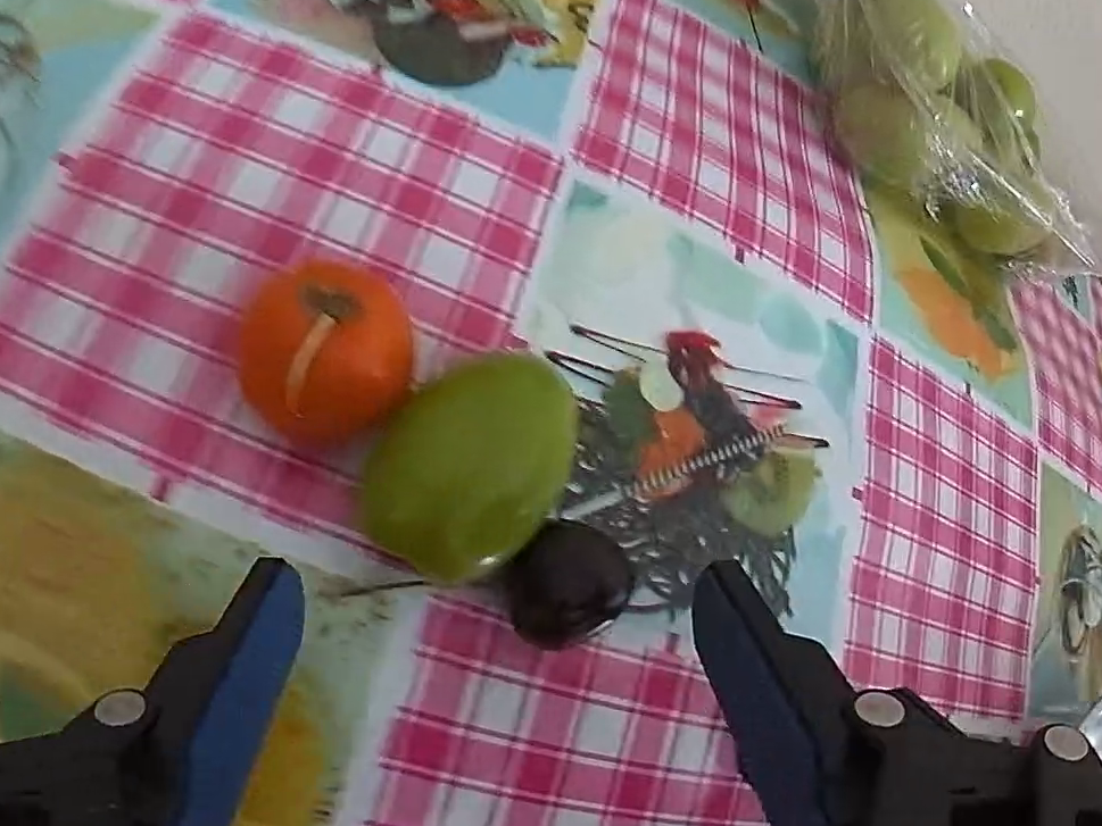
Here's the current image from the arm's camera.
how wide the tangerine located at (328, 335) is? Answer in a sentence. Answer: To fit around the tangerine located at (328, 335), the fingers should spread 1.4 inches.
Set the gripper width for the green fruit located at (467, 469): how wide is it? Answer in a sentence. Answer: For the green fruit located at (467, 469), the width is 1.4 inches.
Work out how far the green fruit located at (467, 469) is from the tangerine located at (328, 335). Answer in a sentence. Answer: The direct distance between the green fruit located at (467, 469) and the tangerine located at (328, 335) works out to 1.4 inches.
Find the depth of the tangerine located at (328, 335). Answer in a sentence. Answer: The camera sees the tangerine located at (328, 335) at a depth of 4.9 inches.
